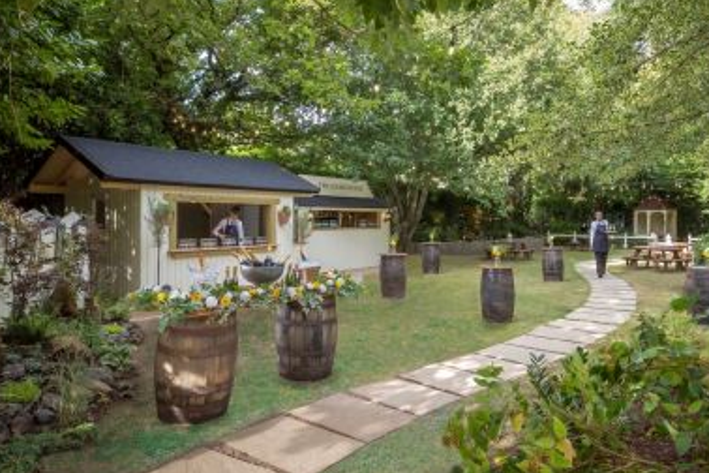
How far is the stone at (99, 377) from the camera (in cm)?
497.5
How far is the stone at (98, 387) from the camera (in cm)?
467.4
